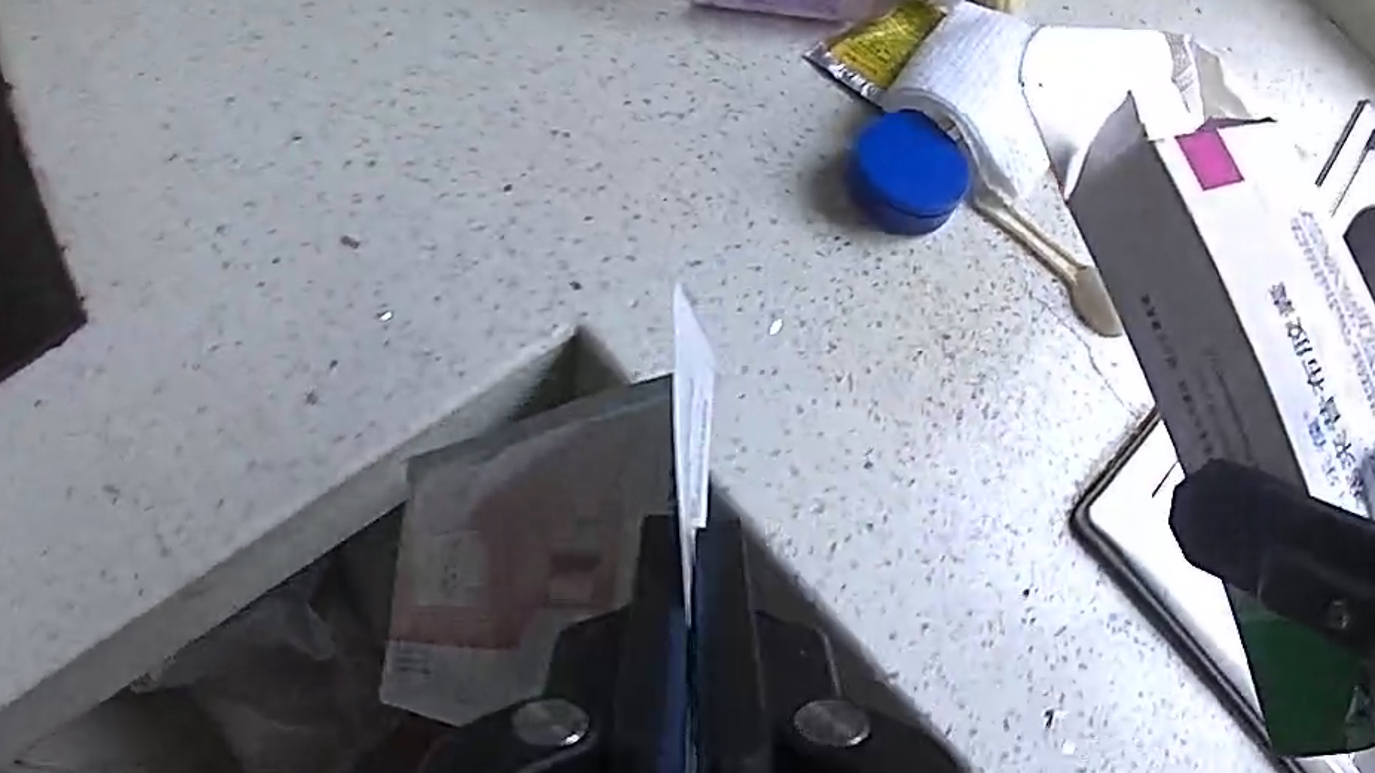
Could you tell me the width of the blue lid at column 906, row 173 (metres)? About 0.044 metres
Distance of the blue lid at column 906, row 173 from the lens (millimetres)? About 317 millimetres
